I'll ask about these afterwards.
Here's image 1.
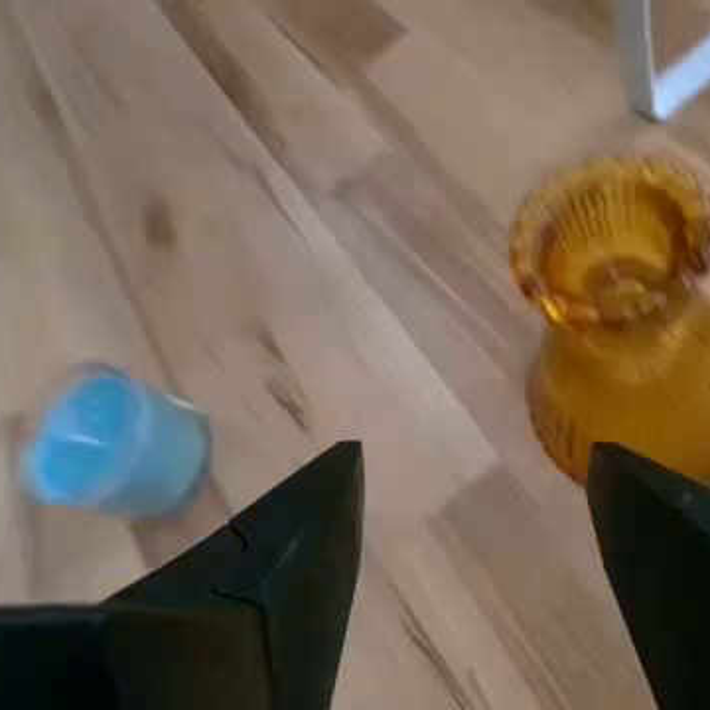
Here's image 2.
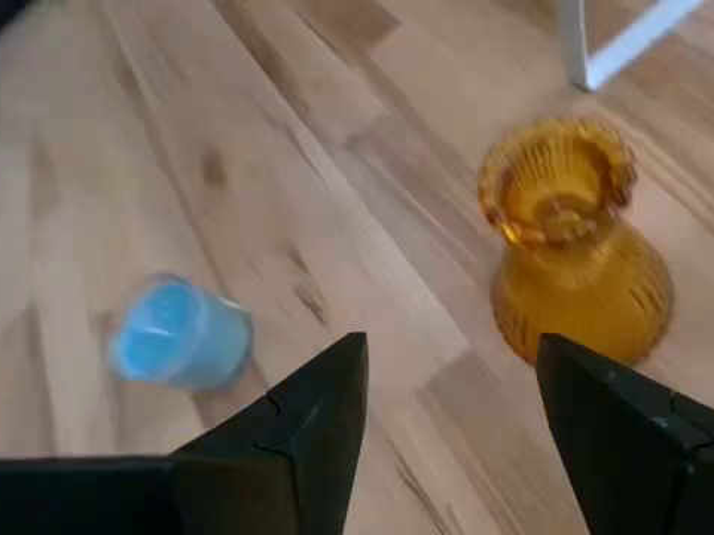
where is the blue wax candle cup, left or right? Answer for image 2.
Left.
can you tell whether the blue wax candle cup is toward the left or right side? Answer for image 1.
Left.
